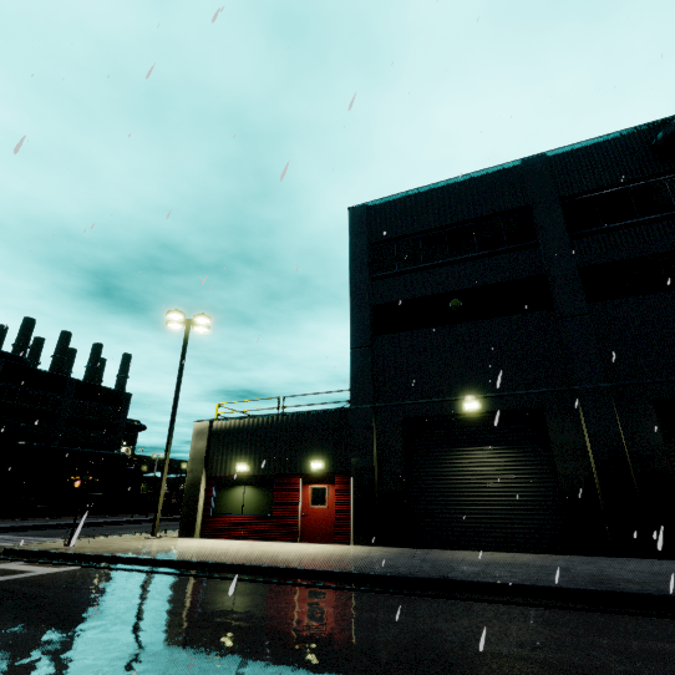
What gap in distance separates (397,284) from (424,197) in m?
4.58

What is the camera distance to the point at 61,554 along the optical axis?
12574 millimetres

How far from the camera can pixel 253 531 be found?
16210 millimetres

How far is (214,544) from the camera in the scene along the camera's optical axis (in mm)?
14620

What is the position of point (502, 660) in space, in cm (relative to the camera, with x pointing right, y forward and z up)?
(199, 487, -388)

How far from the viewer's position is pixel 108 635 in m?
5.81

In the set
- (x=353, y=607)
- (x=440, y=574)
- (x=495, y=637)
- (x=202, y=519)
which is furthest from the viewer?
(x=202, y=519)

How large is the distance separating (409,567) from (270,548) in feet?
18.5

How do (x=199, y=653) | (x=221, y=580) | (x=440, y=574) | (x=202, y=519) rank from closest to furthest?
(x=199, y=653) → (x=440, y=574) → (x=221, y=580) → (x=202, y=519)

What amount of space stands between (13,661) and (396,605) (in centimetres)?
563

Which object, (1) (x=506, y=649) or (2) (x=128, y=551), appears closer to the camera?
(1) (x=506, y=649)

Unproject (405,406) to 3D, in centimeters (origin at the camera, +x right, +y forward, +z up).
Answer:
(264, 1545, -265)

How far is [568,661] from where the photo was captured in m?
4.82

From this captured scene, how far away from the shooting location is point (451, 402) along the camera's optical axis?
583 inches

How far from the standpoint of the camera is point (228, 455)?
1791 centimetres

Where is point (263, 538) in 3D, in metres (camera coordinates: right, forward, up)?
(-2.91, 15.94, -7.91)

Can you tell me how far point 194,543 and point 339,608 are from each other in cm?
988

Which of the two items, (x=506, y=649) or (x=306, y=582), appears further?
(x=306, y=582)

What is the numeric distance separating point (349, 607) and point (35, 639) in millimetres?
4739

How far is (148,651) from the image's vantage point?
520 centimetres

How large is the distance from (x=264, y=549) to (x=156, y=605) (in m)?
6.17

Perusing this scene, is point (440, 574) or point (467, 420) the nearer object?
point (440, 574)

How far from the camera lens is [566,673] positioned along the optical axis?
4515 mm
